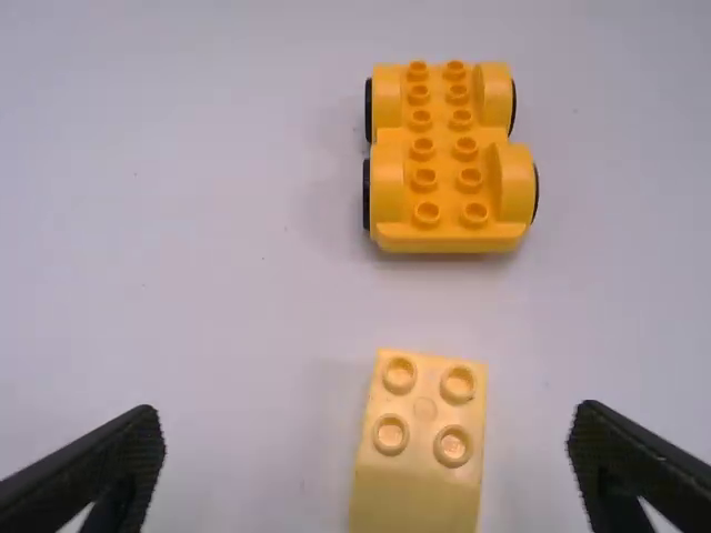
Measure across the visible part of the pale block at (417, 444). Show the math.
Real size ≈ 2.8 cm
Edge pixels: (360, 440), (483, 450)
Size in pixels = √((483 − 360)² + (450 − 440)²) = 123 px
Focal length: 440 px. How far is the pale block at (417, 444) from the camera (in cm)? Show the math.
Distance from the camera = focal length × real size ÷ size in pixels = 440 × 2.8 ÷ 123 = 10.0 cm
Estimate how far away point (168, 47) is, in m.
0.243
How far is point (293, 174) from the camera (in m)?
0.189
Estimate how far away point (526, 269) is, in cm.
16.0
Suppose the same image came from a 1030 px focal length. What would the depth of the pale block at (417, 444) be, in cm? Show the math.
Distance from the camera = focal length × real size ÷ size in pixels = 1030 × 2.8 ÷ 123 = 23.4 cm
